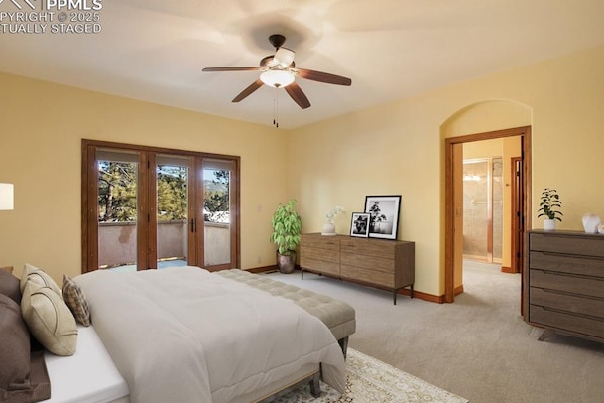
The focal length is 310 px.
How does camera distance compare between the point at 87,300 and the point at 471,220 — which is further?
the point at 471,220

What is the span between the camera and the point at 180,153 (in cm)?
506

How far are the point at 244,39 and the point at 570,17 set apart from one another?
108 inches

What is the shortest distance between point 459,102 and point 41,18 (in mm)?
4418

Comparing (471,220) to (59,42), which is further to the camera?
(471,220)

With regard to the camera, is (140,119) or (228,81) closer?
(228,81)

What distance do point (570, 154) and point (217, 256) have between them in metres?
5.05

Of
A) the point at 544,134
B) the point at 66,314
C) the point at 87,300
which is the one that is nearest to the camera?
the point at 66,314

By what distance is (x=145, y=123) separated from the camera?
4.69 meters

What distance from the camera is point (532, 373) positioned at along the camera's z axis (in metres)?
2.50

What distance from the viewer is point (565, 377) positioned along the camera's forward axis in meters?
2.45

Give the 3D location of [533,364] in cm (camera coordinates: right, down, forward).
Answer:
(190, 134, 263)

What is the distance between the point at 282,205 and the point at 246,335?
4635 mm

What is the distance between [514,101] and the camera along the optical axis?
142 inches

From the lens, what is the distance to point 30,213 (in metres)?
3.78

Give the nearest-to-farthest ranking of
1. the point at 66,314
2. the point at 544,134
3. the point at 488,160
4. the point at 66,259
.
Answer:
the point at 66,314 → the point at 544,134 → the point at 66,259 → the point at 488,160

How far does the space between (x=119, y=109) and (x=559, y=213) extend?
5.61 meters

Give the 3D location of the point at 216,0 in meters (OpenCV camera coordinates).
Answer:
(-0.63, -1.49, 2.29)

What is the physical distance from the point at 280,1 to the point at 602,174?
3.36 m

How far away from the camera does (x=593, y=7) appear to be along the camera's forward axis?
2475 mm

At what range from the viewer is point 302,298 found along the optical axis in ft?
8.78

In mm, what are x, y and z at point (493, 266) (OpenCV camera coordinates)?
(3957, 1340, 6595)

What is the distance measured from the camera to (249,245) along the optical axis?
5.91m
